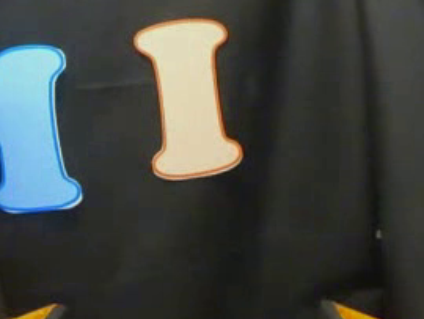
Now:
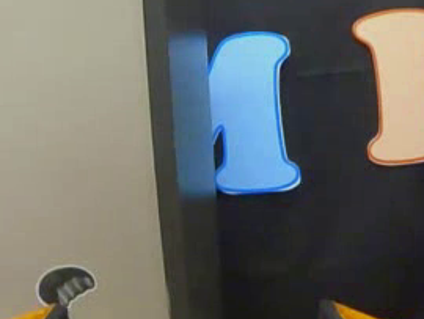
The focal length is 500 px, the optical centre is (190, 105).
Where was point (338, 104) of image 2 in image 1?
[118, 118]
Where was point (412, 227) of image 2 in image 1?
[205, 239]
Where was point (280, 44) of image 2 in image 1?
[56, 58]
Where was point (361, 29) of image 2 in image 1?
[143, 40]
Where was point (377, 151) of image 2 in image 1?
[162, 165]
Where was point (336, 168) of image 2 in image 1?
[120, 184]
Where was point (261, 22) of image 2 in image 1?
[36, 36]
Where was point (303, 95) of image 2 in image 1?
[81, 109]
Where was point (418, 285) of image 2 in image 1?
[221, 296]
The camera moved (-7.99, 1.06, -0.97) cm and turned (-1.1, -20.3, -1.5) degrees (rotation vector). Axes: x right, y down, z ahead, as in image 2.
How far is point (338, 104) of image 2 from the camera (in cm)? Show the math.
In image 1: (118, 118)
Lens distortion: too large to triangulate
Depth ≈ 81.1 cm
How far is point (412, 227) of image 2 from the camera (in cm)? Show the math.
In image 1: (205, 239)
Lens distortion: too large to triangulate
Depth ≈ 80.3 cm
